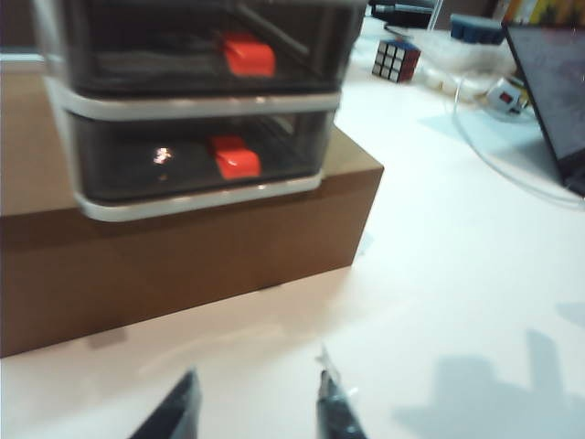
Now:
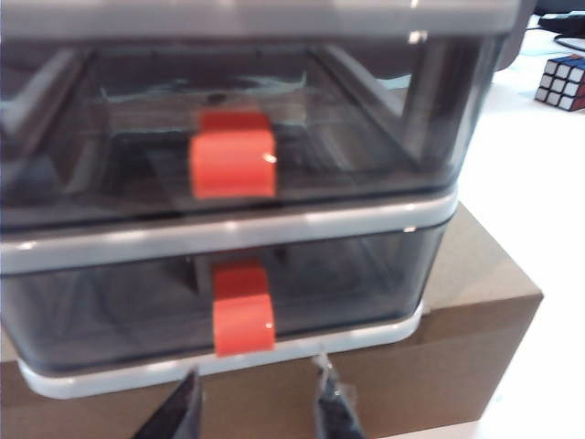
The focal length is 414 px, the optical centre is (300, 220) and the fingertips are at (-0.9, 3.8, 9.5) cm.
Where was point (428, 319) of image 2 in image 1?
[324, 182]
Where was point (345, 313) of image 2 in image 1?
[282, 169]
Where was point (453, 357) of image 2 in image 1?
[338, 210]
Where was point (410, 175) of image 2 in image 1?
[319, 80]
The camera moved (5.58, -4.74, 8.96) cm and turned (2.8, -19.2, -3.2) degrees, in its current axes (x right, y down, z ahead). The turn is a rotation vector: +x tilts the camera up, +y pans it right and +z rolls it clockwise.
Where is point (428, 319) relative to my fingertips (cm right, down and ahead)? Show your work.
Match in image 1: (324, 182)
Lens distortion: small
Corrected for the turn = (324, 182) rotated by (-2.8, 19.2, 3.2) degrees = (473, 206)
Shift in y = 206 - 319 = -113 px
Pixels from centre = 206 - 220 = -14 px
Depth = (focal length × move down - pixels from centre × move ahead) / shift = (414 × (-4.74) - (-14) × 8.96) / (-113) = (-1962.36 - (-125.44)) / (-113) = -1836.92 / (-113) = 16.3 cm
Right of the camera = (x - centre x) × depth / focal length = (428 - 300) × 16.3 / 414 = 5.0 cm
Down from the camera = (y - centre y) × depth / focal length = (319 - 220) × 16.3 / 414 = 3.9 cm
From the fingertips = (right, down, depth) - fingertips = (5.0, 3.9, 16.3) - (-0.9, 3.8, 9.5) = (5.9, 0.1, 6.8) cm
Between the fingers? no
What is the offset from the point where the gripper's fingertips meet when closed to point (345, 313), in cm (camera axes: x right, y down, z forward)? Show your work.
Match in image 1: (282, 169)
Lens distortion: small
Corrected for the turn = (282, 169) rotated by (-2.8, 19.2, 3.2) degrees = (426, 191)
Shift in y = 191 - 313 = -122 px
Pixels from centre = 191 - 220 = -29 px
Depth = (focal length × move down - pixels from centre × move ahead) / shift = (414 × (-4.74) - (-29) × 8.96) / (-122) = (-1962.36 - (-259.84)) / (-122) = -1702.52 / (-122) = 14.0 cm
Right of the camera = (x - centre x) × depth / focal length = (345 - 300) × 14.0 / 414 = 1.5 cm
Down from the camera = (y - centre y) × depth / focal length = (313 - 220) × 14.0 / 414 = 3.1 cm
From the fingertips = (right, down, depth) - fingertips = (1.5, 3.1, 14.0) - (-0.9, 3.8, 9.5) = (2.4, -0.7, 4.5) cm
Between the fingers? no
